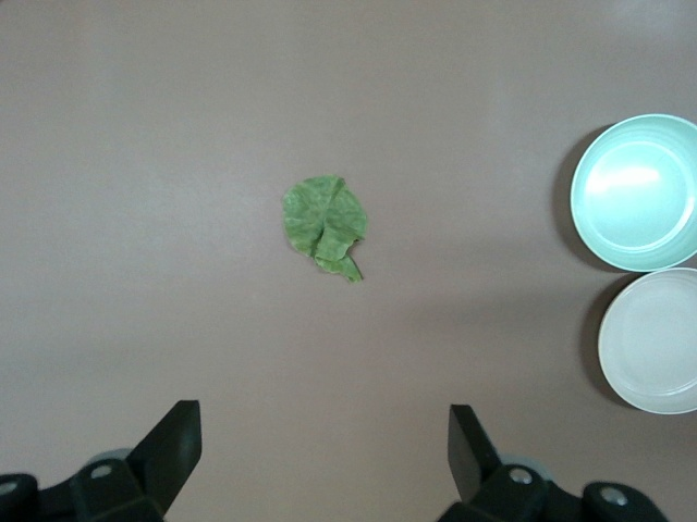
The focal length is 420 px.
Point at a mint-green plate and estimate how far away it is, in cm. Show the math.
Position in the image: (635, 178)
Edge pixels: (633, 117), (633, 270)
Apparent span = 270 - 117 = 153 px
Real span ≈ 19.5 cm
Distance = focal length * real span / apparent span = 420 * 19.5 / 153 = 53.5 cm
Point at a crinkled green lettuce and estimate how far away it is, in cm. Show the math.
Position in the image: (325, 220)
Edge pixels: (325, 176), (325, 270)
Apparent span = 270 - 176 = 94 px
Real span ≈ 12.3 cm
Distance = focal length * real span / apparent span = 420 * 12.3 / 94 = 55.0 cm
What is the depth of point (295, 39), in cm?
54.1
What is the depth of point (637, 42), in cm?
53.9
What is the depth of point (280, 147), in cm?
55.4
